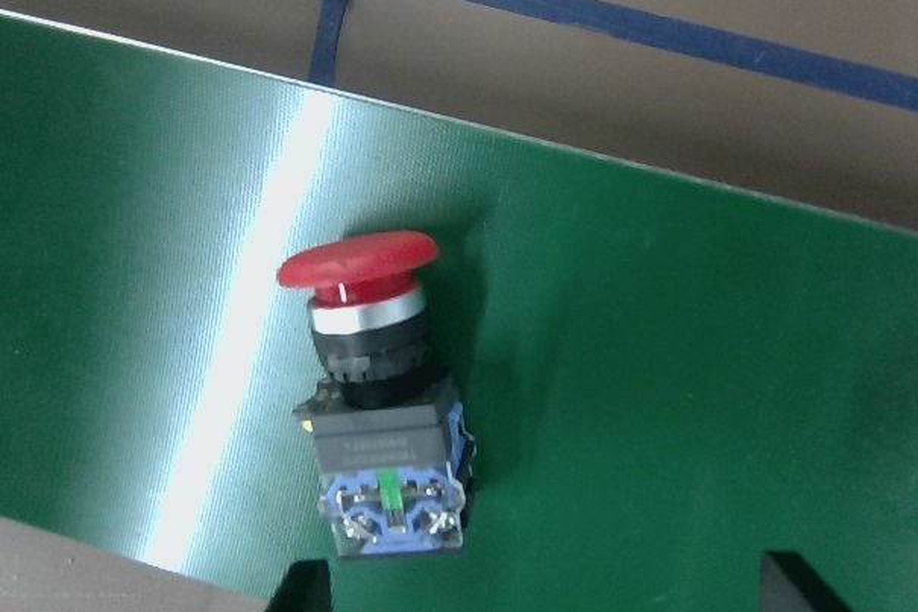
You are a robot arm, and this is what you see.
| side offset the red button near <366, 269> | 1.6 in left |
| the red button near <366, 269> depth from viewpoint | 6.2 in |
